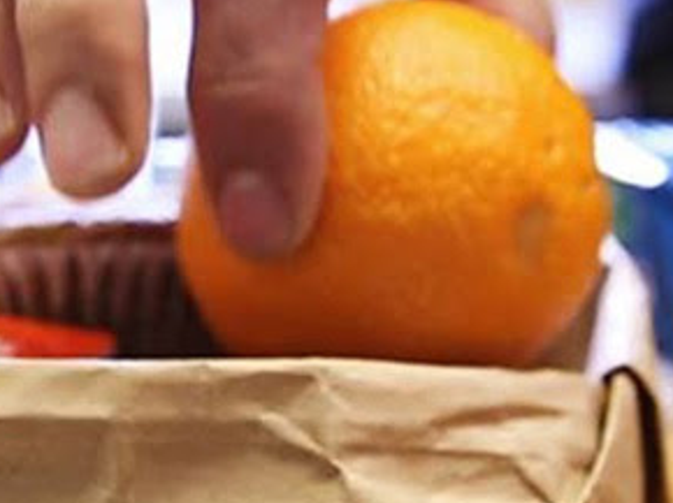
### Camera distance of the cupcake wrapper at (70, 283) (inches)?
Around 27.5 in.

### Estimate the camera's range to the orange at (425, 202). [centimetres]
61.2 cm from the camera.

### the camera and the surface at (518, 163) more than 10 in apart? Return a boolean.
true

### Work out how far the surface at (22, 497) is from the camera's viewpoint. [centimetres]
I'd estimate 57.1 cm.

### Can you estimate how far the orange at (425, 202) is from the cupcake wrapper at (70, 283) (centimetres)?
They're about 11.3 cm apart.

